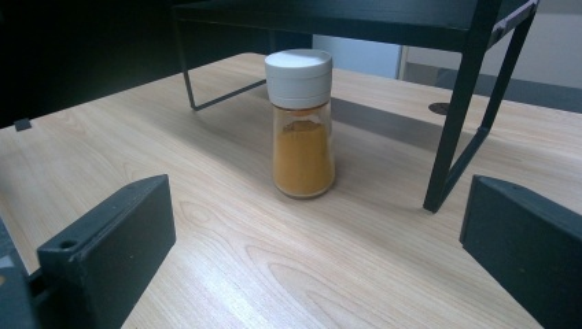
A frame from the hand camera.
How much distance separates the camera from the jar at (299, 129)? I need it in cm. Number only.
30.4

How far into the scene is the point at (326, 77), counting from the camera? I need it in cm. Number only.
27.8

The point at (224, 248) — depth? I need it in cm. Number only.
29.4

